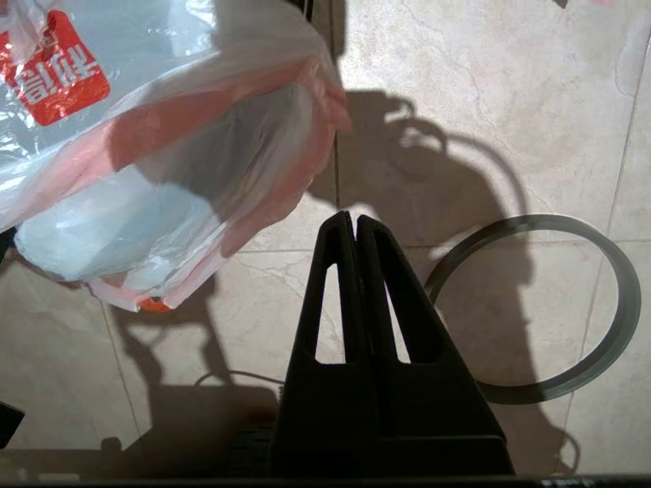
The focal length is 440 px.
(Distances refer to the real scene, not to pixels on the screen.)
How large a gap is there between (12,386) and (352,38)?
653 millimetres

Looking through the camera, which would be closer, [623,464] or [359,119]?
[359,119]

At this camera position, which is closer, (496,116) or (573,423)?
(496,116)

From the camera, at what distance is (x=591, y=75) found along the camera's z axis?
0.43 meters

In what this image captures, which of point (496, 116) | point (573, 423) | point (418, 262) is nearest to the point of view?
point (496, 116)

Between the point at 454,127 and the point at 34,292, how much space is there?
547 mm

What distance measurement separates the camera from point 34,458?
672mm

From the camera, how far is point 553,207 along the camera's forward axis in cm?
48.4

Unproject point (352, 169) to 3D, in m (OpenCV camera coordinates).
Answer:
(0.029, -0.081, 0.477)

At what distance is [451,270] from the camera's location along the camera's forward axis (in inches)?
20.19

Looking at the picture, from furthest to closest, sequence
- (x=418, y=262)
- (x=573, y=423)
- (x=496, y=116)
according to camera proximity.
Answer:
(x=573, y=423) > (x=418, y=262) > (x=496, y=116)

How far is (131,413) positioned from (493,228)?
554 millimetres

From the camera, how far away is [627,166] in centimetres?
46.3

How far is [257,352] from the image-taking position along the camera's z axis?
1.887 feet

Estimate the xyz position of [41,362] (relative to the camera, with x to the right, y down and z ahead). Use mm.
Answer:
(-394, 164, 598)

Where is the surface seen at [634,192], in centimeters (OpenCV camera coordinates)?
(33.3, -5.5, 47.3)

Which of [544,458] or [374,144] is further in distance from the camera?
[544,458]

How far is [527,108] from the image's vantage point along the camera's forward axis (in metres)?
0.45

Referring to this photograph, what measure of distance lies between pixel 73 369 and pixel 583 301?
67.1 cm

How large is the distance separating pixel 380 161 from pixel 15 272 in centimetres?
47.1

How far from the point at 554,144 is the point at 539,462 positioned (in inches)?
18.15

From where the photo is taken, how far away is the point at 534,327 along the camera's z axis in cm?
54.4

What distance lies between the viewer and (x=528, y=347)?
21.83 inches
